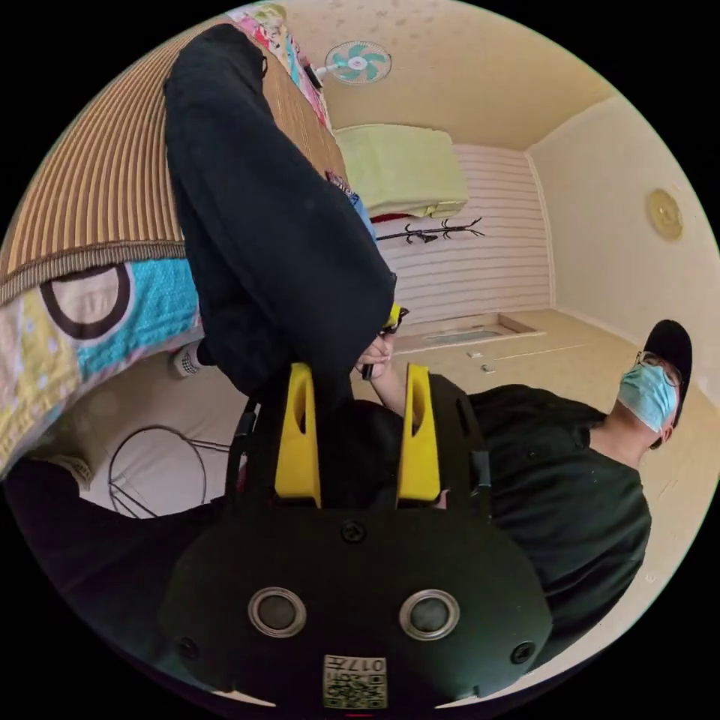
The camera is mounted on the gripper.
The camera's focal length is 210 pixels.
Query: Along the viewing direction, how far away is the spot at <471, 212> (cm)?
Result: Around 182.9 cm
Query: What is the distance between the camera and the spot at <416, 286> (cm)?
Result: Around 240.6 cm
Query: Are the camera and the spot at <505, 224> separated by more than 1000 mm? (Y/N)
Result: Y
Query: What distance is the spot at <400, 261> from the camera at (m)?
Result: Around 2.279 m
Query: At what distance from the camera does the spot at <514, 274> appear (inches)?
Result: Around 82.6 in
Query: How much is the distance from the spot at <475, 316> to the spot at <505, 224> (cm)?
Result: Around 122.1 cm
